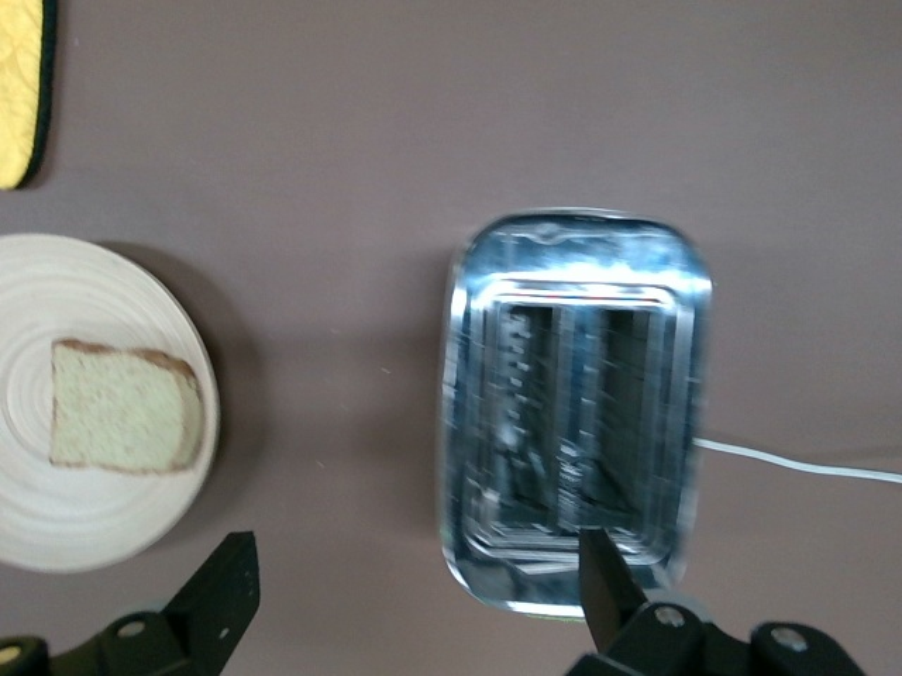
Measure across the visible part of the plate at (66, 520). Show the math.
Actual span ~ 28.4 cm
Opposite edges: (109, 251), (109, 564)
Apparent span = 564 - 251 = 313 px
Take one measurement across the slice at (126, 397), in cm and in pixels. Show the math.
Actual span ~ 11.3 cm
Opposite edges: (119, 470), (131, 349)
Apparent span = sqrt((131 - 119)**2 + (470 - 349)**2) = 122 px
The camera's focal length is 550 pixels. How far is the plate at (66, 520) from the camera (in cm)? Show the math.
Distance from the camera = focal length * actual span / apparent span = 550 * 28.4 / 313 = 49.9 cm
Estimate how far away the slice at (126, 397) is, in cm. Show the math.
Distance from the camera = focal length * actual span / apparent span = 550 * 11.3 / 122 = 50.9 cm
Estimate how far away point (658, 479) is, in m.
0.333
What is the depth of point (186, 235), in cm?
50.3
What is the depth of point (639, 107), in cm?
47.9
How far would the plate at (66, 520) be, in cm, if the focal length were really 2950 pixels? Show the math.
Distance from the camera = focal length * actual span / apparent span = 2950 * 28.4 / 313 = 267.7 cm
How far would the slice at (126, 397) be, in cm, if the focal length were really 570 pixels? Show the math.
Distance from the camera = focal length * actual span / apparent span = 570 * 11.3 / 122 = 52.8 cm
